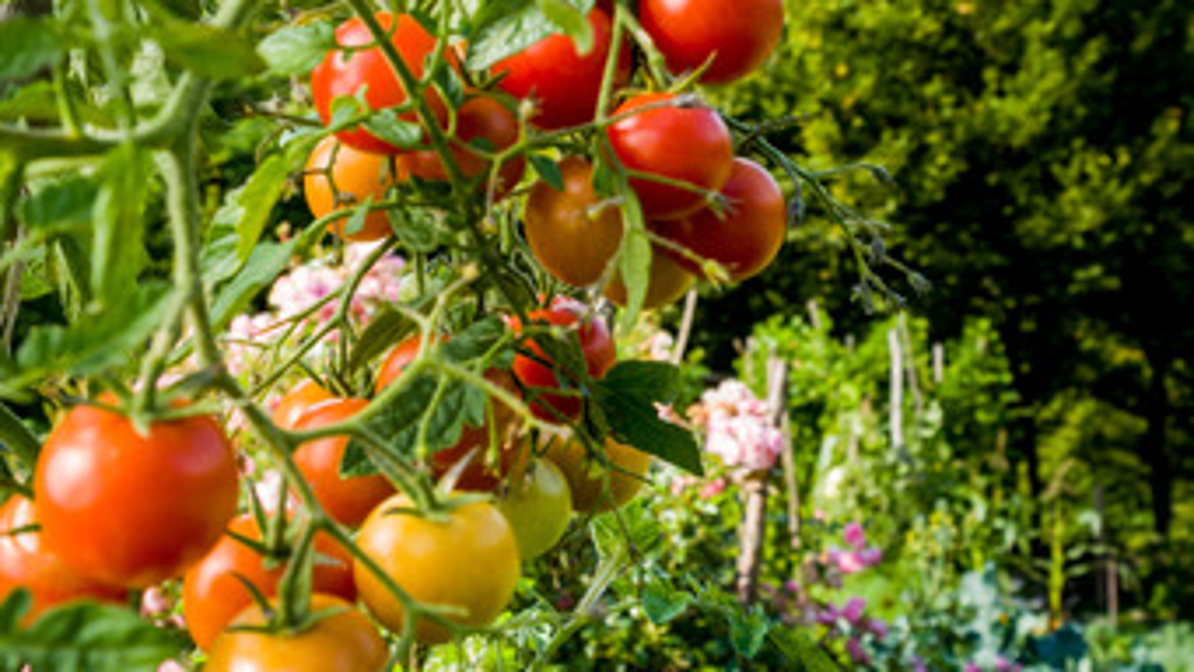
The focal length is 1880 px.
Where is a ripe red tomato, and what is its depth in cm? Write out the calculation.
Pixel: (134, 495)
Edges: (36, 498), (239, 488)
Size in pixels = √((239 - 36)² + (498 - 488)²) = 203 px
Actual size ≈ 6.2 cm
Depth = focal length × actual size / size in pixels = 1880 × 6.2 / 203 = 57.4 cm
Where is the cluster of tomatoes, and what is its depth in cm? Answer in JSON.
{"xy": [365, 523], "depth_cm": 66.8}
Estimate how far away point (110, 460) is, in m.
0.571
